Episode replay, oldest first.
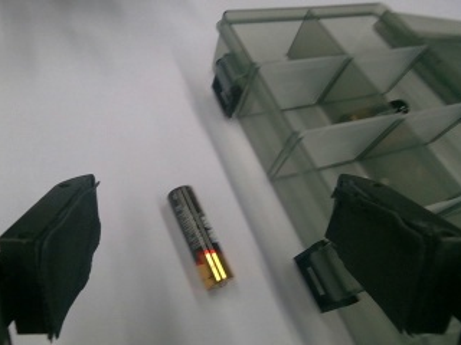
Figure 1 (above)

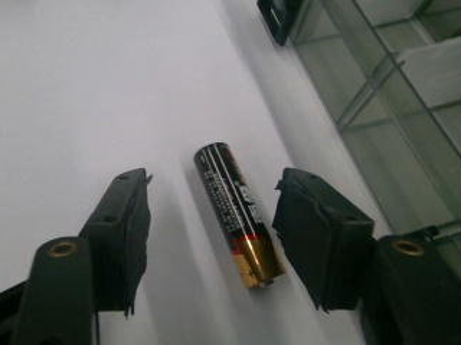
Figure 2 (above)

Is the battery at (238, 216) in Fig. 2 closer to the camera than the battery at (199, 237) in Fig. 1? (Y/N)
Y
